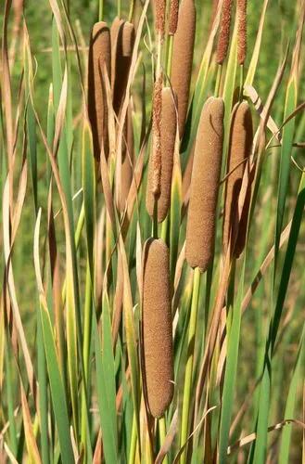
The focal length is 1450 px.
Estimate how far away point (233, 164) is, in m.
1.284
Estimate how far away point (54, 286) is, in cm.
135.3
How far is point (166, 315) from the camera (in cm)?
122.4
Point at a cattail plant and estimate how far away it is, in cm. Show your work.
Pixel: (202, 225)
Opposite edges: (183, 461), (213, 99)
Size in the image = sqrt((213 - 183)^2 + (461 - 99)^2) = 363 px
Actual size: about 31.0 cm
Depth = focal length * actual size / size in the image = 1450 * 31.0 / 363 = 123.8 cm
